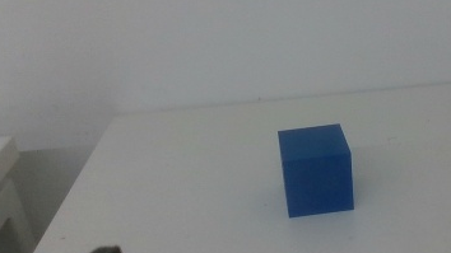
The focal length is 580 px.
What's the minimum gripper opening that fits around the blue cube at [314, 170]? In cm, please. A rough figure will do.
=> I'd estimate 5 centimeters.
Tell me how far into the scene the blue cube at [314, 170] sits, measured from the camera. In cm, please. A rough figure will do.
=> I'd estimate 42 centimeters.
